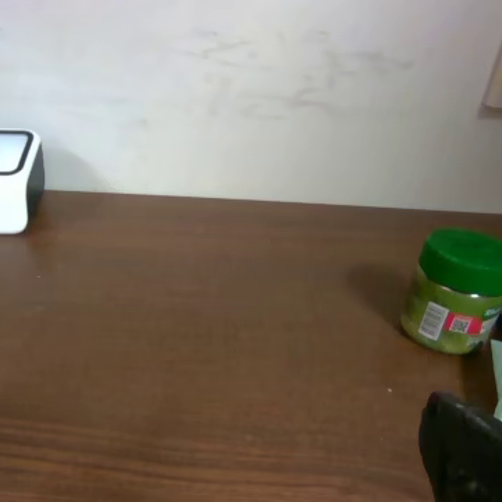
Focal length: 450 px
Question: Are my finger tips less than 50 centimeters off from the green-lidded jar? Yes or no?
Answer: yes

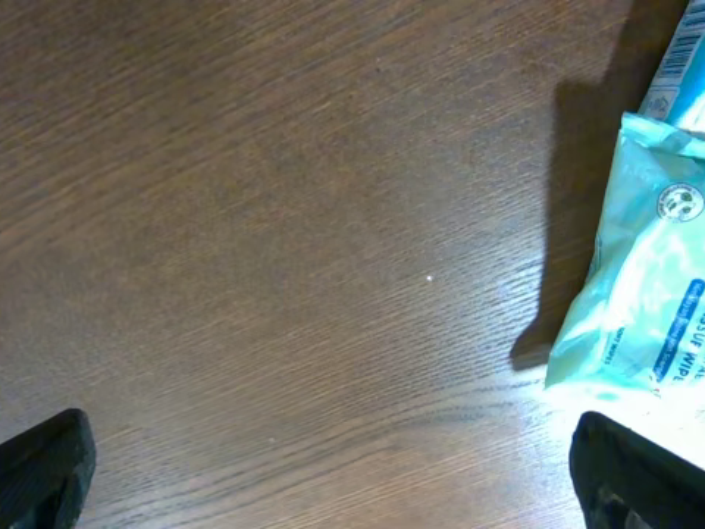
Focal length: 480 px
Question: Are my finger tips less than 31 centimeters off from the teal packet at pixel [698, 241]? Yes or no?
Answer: yes

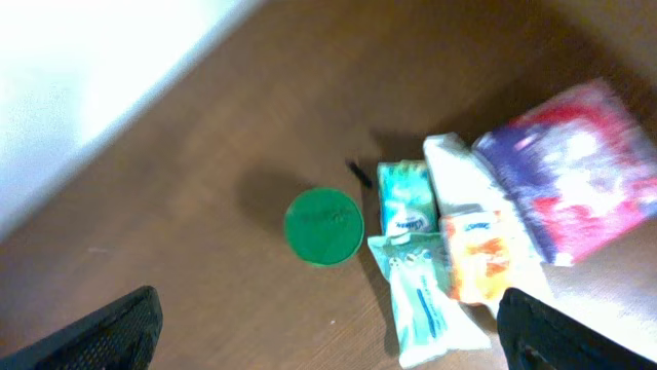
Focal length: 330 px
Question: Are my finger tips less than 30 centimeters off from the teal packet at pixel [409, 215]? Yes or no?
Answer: yes

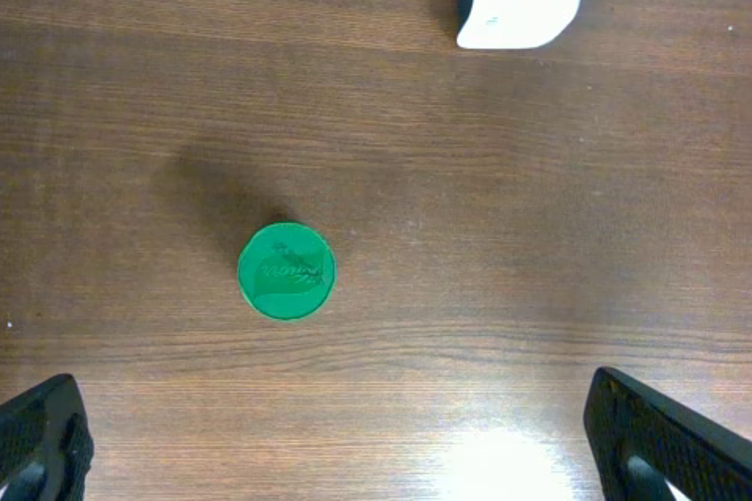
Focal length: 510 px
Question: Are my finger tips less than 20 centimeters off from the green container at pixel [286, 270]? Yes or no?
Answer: no

